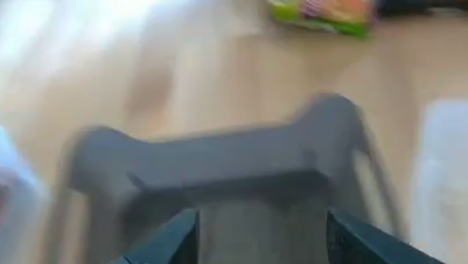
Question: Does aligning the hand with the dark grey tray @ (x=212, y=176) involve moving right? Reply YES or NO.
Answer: NO.

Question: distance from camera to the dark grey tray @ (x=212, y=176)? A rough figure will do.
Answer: 32 cm.

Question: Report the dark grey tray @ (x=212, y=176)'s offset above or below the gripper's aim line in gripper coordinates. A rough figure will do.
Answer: Down 7 cm.

